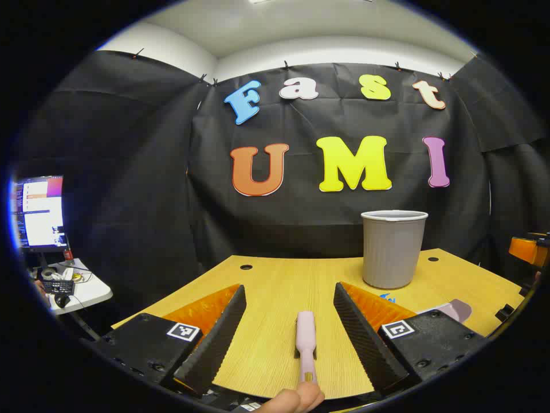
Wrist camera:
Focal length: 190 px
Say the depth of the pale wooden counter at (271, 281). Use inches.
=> 19.4
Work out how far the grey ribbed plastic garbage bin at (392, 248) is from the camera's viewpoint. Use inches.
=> 13.8
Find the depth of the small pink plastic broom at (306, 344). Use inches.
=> 7.5
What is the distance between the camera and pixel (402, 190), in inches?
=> 23.5
